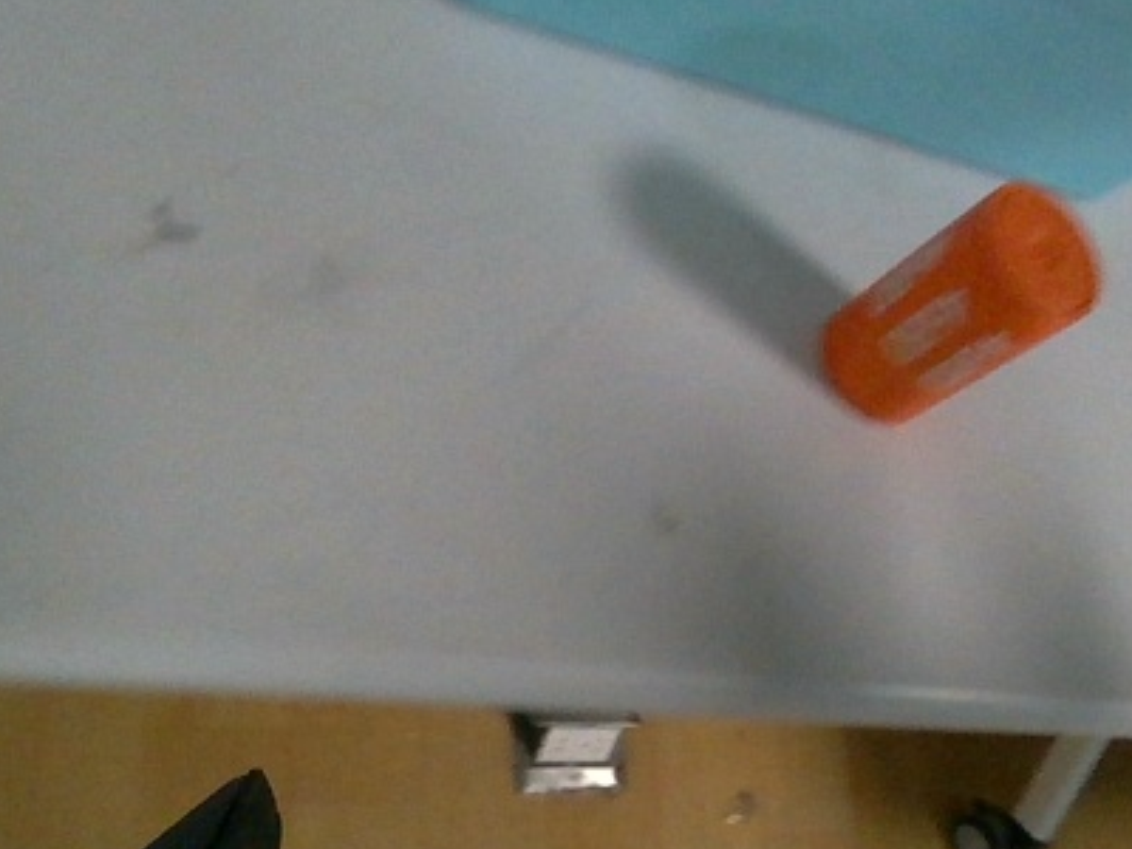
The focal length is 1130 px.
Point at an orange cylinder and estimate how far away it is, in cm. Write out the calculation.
Pixel: (1006, 275)
Edge pixels: (836, 389), (1078, 227)
Size in the image = √((1078 − 836)² + (389 − 227)²) = 291 px
Real size ≈ 8.9 cm
Depth = focal length × real size ÷ size in the image = 1130 × 8.9 ÷ 291 = 34.6 cm
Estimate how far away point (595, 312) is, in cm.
34.7
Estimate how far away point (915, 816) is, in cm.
137.0
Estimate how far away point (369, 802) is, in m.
1.073
